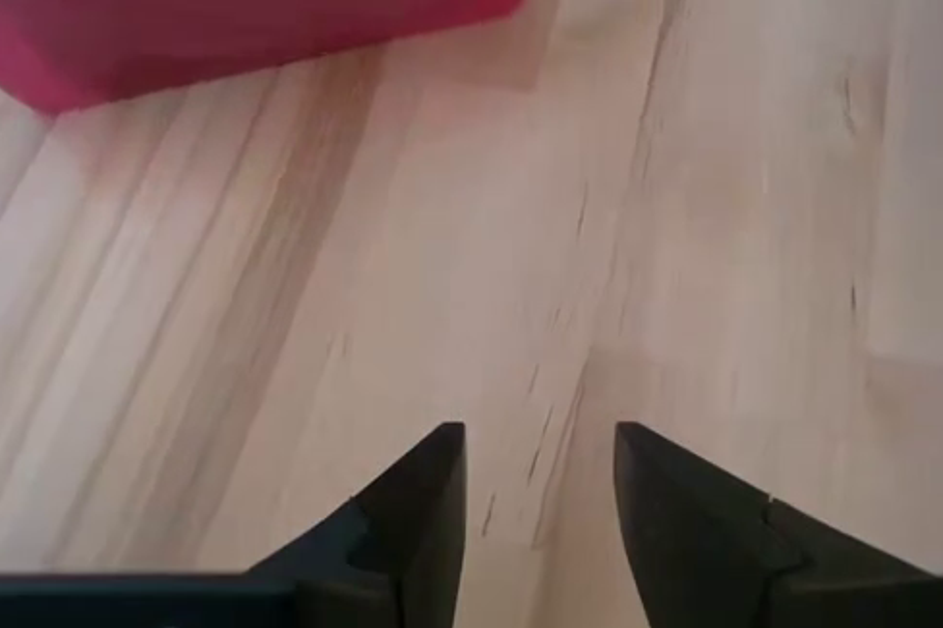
the pink bin at (80, 49) relative offset (hand frame) ... 17.8 centimeters left; 8.4 centimeters up; 18.4 centimeters forward
